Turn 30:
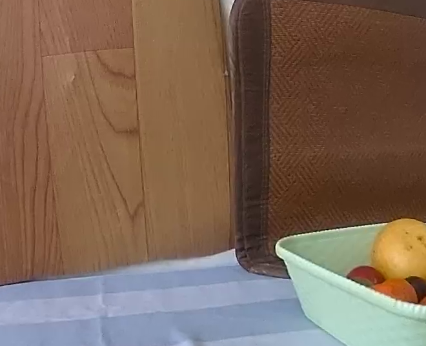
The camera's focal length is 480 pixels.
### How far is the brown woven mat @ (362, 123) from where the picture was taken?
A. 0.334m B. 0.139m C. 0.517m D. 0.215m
C. 0.517m

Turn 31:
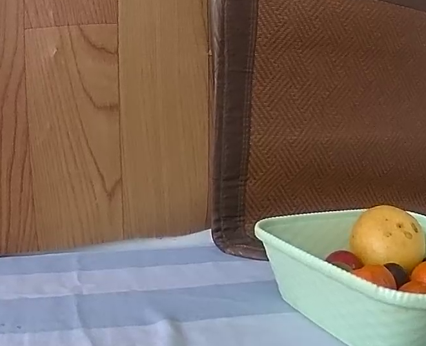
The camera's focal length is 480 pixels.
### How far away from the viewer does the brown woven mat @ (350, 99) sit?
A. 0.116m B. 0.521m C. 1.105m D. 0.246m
B. 0.521m

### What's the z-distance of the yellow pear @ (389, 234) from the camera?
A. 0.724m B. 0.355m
B. 0.355m

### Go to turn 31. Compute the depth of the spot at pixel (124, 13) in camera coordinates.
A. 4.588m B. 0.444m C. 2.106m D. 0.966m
B. 0.444m

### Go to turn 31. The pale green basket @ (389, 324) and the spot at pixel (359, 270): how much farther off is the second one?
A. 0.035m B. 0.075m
B. 0.075m

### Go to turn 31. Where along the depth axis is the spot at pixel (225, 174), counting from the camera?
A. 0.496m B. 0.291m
A. 0.496m

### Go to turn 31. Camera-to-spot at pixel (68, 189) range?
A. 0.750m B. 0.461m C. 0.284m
B. 0.461m

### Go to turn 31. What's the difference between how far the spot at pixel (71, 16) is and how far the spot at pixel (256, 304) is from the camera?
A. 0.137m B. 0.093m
B. 0.093m

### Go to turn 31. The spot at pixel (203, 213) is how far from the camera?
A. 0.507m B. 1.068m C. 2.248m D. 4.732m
A. 0.507m

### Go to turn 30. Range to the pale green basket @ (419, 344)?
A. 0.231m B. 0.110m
A. 0.231m

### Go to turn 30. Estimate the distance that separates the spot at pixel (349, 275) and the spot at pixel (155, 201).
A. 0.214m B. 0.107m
A. 0.214m

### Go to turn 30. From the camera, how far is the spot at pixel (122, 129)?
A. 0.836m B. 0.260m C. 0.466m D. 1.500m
C. 0.466m

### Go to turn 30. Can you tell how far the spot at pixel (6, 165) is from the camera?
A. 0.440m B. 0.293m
A. 0.440m

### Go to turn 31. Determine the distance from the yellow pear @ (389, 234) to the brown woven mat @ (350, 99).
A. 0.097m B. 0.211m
B. 0.211m

